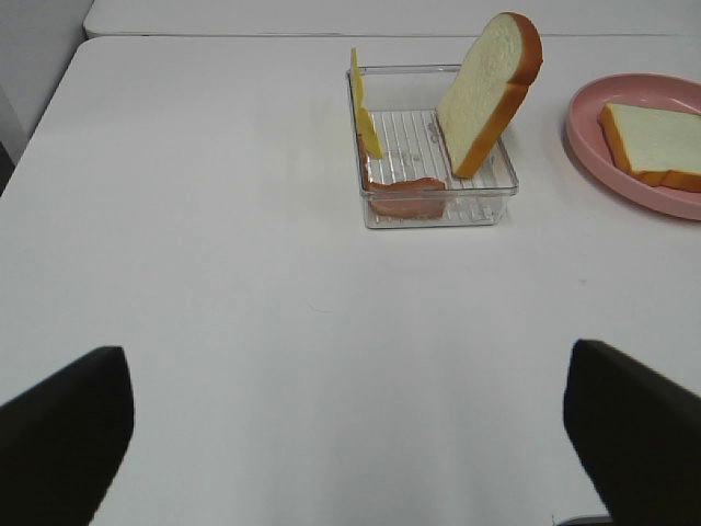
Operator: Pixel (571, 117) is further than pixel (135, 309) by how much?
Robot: 136 millimetres
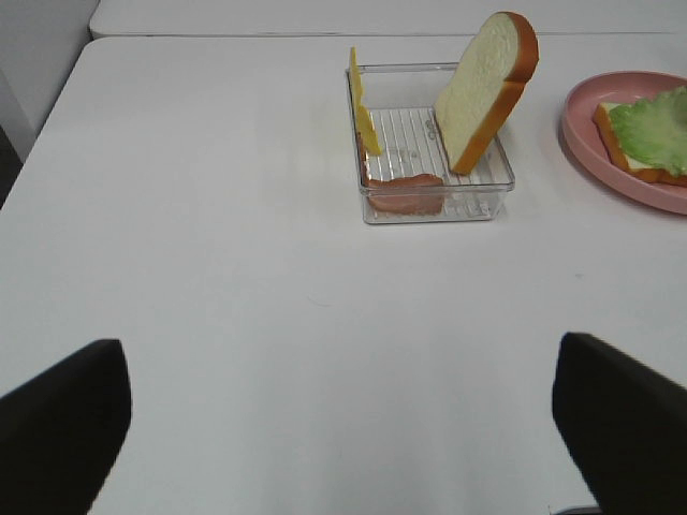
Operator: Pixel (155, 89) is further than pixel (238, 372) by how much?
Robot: 223 millimetres
